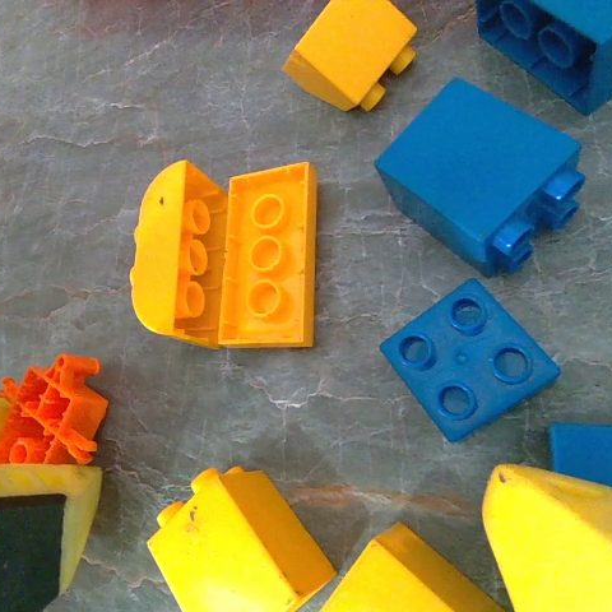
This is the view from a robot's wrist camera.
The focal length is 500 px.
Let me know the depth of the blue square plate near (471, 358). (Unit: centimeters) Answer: 12.7 centimeters.
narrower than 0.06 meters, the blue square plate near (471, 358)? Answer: Yes.
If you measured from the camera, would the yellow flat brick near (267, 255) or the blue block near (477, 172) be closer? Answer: The blue block.
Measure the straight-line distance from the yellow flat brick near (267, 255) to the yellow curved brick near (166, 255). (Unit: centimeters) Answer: 3.5 centimeters.
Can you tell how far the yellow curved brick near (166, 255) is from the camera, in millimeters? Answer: 172 millimeters.
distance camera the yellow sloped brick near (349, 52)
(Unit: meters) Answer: 0.166 meters.
